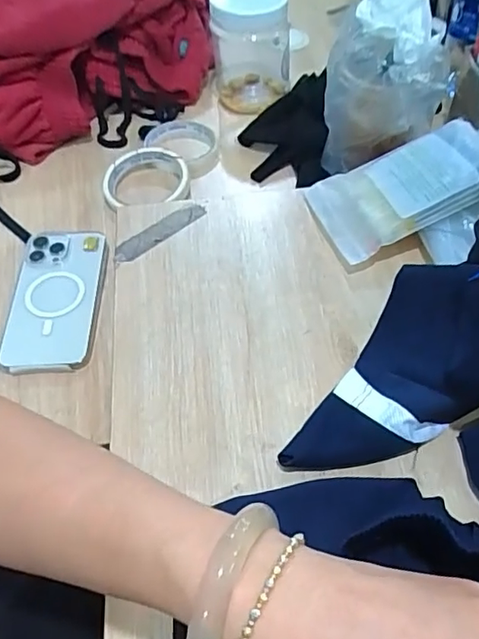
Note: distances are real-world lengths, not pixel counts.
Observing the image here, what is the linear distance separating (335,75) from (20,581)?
20.09 inches

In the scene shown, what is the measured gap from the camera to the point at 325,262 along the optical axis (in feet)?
1.63

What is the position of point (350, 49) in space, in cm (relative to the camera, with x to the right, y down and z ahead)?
(10.5, -25.0, 51.5)

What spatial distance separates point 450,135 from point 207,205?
0.25m

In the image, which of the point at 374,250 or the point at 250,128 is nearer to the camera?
the point at 374,250

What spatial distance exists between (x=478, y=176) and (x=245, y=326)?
249 mm

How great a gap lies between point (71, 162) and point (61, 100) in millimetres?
77

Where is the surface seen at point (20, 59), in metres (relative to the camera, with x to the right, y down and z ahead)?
(-0.239, -0.285, 0.652)

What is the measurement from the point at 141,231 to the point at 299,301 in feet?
0.57

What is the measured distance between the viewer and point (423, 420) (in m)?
0.38

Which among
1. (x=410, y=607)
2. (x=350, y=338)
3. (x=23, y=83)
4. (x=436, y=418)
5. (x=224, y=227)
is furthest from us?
(x=23, y=83)

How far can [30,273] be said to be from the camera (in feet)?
1.83

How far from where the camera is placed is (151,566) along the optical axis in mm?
209

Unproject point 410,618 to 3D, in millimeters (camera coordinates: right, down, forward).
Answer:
(58, 101, 173)

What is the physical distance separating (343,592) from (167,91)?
68.4 centimetres

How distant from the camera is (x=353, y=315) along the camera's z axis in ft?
1.54

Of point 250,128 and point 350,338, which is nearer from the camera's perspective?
point 350,338

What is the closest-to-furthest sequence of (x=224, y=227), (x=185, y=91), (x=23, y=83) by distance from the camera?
(x=224, y=227) → (x=23, y=83) → (x=185, y=91)

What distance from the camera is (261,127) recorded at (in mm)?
698

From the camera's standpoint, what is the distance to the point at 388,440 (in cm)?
37.5

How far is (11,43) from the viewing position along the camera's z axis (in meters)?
0.64

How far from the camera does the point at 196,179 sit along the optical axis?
26.24 inches
